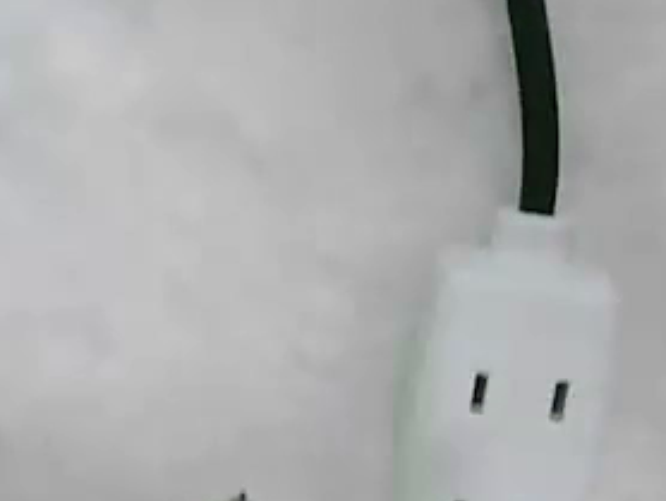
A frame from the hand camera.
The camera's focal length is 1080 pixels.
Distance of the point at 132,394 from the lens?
18.4 centimetres

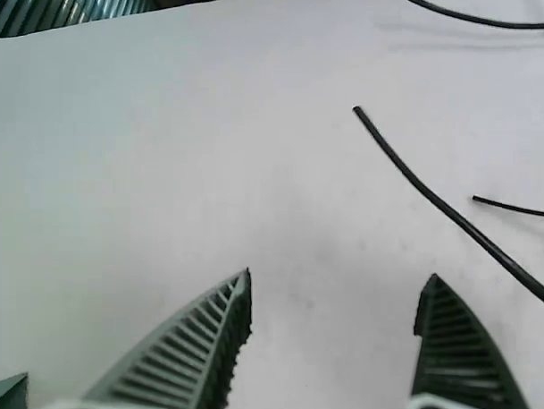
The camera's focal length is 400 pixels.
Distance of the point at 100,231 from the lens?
33.7 centimetres

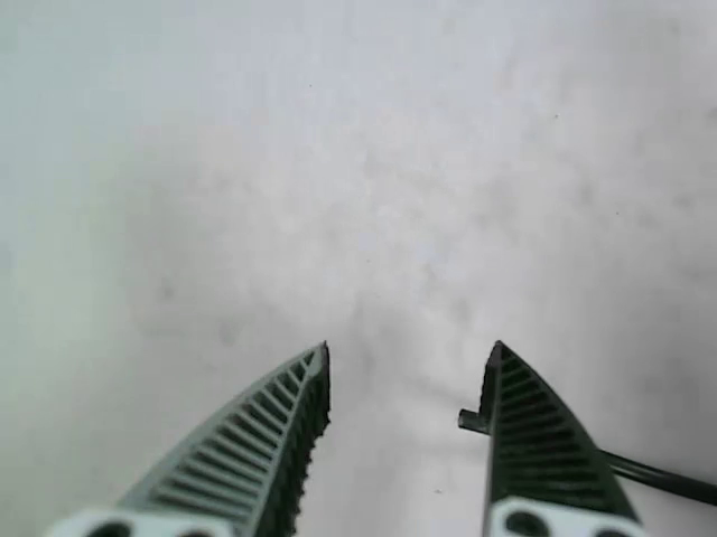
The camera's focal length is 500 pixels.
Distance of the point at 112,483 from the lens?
17.6 centimetres

